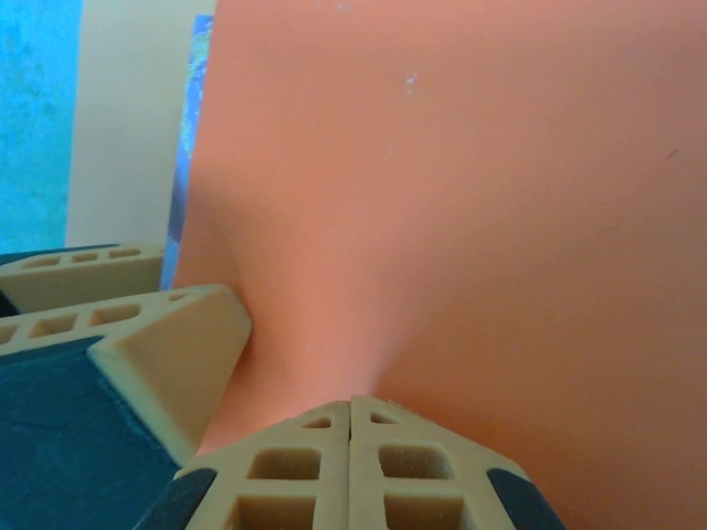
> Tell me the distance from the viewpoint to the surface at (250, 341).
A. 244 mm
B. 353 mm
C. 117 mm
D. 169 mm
C
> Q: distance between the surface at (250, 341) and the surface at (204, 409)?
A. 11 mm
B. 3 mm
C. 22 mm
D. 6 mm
C
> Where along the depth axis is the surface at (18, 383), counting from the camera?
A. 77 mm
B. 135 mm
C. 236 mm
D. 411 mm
A
